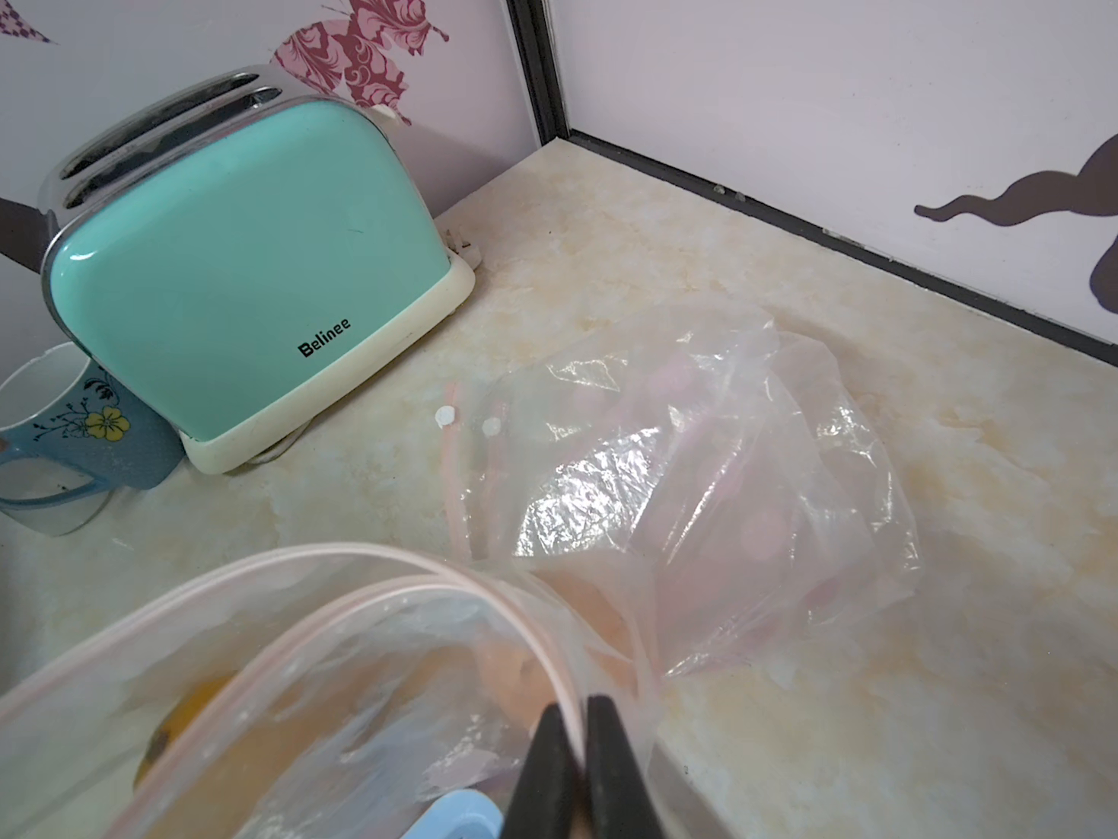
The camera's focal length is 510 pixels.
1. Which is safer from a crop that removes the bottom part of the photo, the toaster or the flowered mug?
the toaster
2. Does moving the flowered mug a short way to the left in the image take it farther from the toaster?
yes
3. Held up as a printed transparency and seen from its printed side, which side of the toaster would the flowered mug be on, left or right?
left
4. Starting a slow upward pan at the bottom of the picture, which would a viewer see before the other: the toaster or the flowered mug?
the flowered mug
